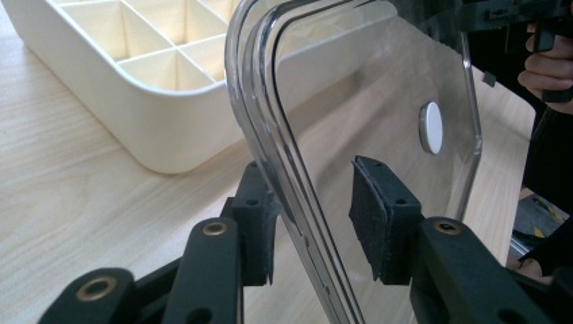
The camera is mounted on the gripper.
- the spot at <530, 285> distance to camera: 6.0 centimeters
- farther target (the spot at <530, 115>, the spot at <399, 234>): The spot at <530, 115>
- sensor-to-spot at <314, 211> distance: 8.4 centimeters
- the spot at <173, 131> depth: 15.5 centimeters
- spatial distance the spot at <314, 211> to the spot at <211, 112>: 9.9 centimeters
